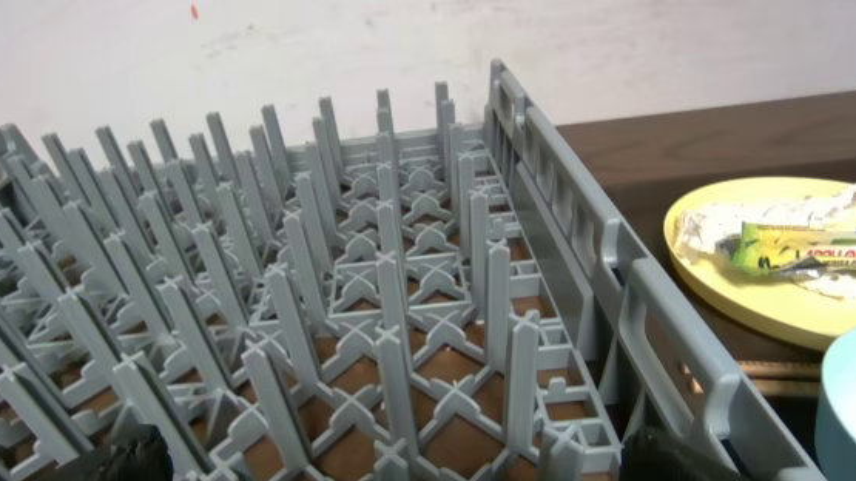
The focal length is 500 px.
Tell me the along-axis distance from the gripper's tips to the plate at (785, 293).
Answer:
About 204 millimeters along the axis.
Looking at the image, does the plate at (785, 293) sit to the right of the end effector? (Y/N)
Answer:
Y
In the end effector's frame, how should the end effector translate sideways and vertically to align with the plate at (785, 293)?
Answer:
Move the gripper 248 millimeters right and 73 millimeters down.
